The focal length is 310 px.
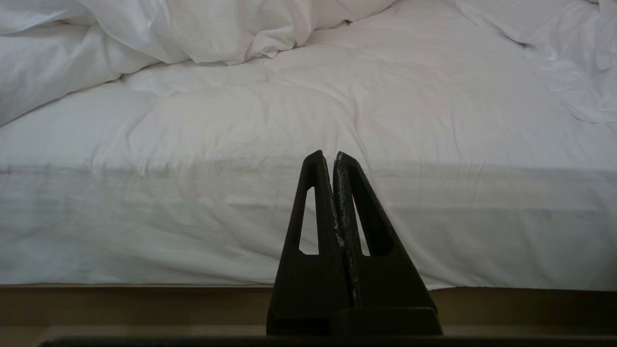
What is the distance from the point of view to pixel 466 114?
1.391 ft

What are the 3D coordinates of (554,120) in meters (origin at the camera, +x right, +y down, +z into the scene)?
(0.335, -0.071, 0.415)

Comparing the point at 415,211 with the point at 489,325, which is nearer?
the point at 415,211

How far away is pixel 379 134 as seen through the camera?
16.02 inches

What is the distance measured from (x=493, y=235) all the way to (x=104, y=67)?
633 millimetres

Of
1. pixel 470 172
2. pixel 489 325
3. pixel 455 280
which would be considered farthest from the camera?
pixel 489 325

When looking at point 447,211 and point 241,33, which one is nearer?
point 447,211

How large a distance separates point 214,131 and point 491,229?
0.395m

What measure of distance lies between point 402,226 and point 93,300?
2.326 ft

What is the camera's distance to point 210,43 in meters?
0.549

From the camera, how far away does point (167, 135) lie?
420mm

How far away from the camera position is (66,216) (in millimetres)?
441

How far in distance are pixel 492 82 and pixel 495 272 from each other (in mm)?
300

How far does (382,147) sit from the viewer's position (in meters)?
0.396

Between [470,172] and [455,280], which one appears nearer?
[470,172]

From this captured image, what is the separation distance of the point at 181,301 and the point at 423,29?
87.3 cm

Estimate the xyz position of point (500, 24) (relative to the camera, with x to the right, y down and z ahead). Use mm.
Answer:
(444, -340, 708)

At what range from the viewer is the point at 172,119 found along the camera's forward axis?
43.7 cm

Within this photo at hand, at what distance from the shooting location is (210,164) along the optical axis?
0.402 metres

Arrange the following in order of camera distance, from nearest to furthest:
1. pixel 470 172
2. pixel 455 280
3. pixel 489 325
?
pixel 470 172
pixel 455 280
pixel 489 325

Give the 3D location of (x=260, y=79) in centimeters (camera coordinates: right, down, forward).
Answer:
(-8.2, -16.1, 53.8)

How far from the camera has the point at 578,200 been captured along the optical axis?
0.385 metres

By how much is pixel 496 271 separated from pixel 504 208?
0.403 ft
